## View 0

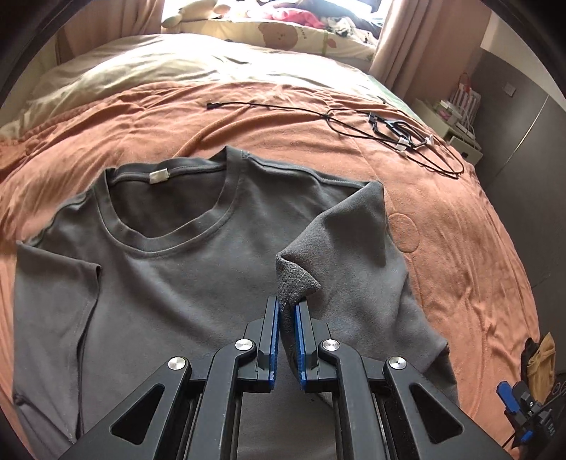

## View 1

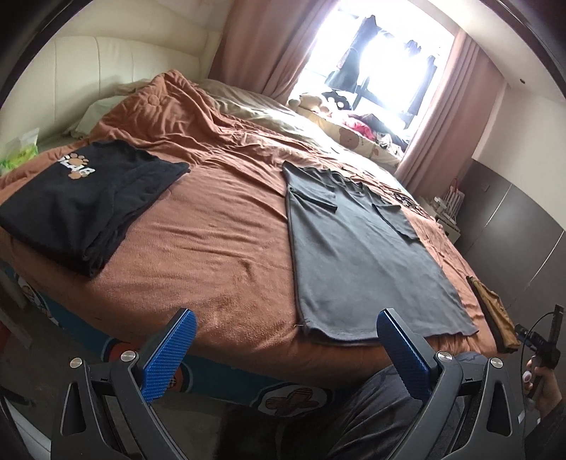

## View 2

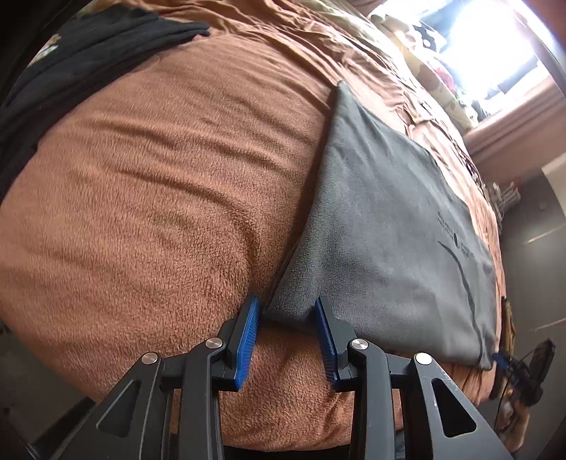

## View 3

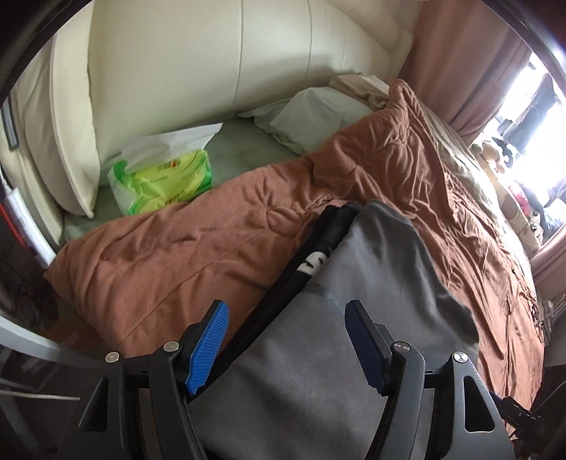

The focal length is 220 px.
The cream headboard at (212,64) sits two hundred forty millimetres from the camera.
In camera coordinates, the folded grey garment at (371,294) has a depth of two hundred twelve millimetres.
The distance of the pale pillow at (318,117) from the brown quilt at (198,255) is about three hundred fifty-four millimetres.
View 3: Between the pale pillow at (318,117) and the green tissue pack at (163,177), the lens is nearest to the green tissue pack.
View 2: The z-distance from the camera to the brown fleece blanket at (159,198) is one hundred six millimetres.
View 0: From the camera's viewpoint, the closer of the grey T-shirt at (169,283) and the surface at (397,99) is the grey T-shirt at (169,283).
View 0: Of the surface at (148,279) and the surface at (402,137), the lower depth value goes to the surface at (148,279).
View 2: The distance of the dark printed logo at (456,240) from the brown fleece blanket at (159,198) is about three hundred seventy-seven millimetres.
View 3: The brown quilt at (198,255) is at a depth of two hundred twenty-seven millimetres.
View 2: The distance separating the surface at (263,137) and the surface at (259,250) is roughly ninety-seven millimetres.
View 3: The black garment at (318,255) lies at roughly two hundred twenty-nine millimetres from the camera.
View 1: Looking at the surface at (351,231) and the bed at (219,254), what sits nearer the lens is the bed at (219,254).
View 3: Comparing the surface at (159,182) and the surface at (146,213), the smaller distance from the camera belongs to the surface at (146,213).
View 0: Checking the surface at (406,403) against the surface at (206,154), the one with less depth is the surface at (406,403).
